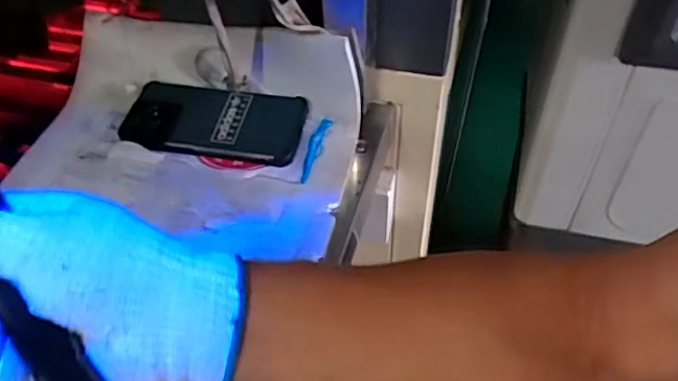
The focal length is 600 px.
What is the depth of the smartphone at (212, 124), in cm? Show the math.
Edge pixels: (127, 114), (302, 133)
True span across the line of sight ≈ 16.4 cm
Apparent span = √((302 − 127)² + (133 − 114)²) = 176 px
Distance = focal length × true span / apparent span = 600 × 16.4 / 176 = 55.9 cm
